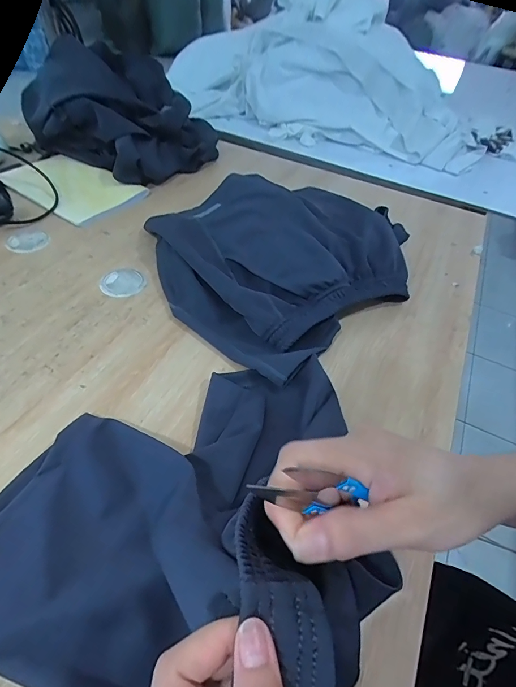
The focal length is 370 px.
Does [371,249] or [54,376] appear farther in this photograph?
[371,249]

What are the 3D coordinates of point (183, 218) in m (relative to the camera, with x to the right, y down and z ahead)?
(-0.123, -0.206, 0.609)

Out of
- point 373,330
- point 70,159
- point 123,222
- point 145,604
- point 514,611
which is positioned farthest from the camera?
point 70,159

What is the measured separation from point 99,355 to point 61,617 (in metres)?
0.277

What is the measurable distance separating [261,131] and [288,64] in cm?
18.2

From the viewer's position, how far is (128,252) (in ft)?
2.049

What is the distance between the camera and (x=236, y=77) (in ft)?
3.608

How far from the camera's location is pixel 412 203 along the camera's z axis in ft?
2.753

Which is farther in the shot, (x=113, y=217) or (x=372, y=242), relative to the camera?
(x=113, y=217)

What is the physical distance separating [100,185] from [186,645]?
2.623 ft

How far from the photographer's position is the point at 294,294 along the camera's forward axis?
0.515 m

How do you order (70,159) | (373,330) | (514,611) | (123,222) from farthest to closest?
(70,159) > (123,222) > (373,330) > (514,611)

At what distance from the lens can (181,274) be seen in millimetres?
535

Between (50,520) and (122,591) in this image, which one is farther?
(50,520)

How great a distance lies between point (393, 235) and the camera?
631 millimetres

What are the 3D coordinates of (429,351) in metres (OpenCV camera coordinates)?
(0.243, 0.012, 0.523)

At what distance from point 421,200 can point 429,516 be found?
0.826 m

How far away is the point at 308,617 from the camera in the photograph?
0.548 ft

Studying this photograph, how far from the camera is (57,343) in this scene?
476mm

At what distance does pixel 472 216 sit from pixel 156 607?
2.980 ft

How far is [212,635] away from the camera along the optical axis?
0.157m

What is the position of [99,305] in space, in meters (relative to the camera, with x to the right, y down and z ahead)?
(-0.228, -0.055, 0.532)

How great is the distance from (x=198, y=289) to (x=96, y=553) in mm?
337
